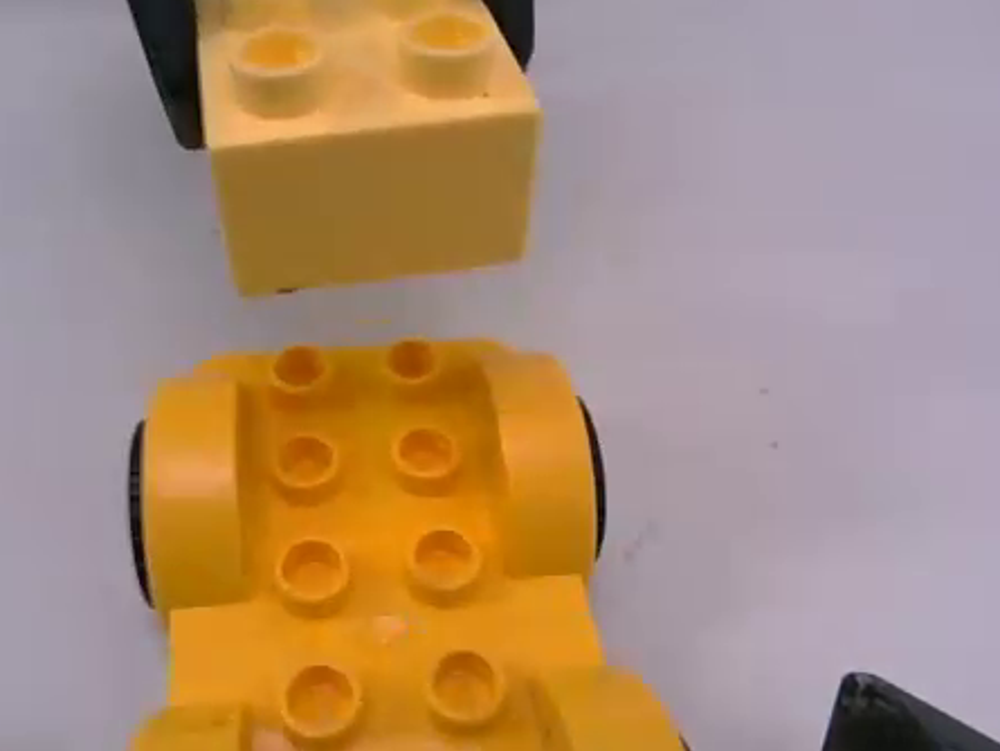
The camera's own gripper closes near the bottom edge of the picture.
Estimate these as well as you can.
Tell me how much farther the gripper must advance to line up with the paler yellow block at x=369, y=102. About 0.020m.
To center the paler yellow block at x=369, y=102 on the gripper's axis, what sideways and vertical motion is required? 0.003m left and 0.062m up.
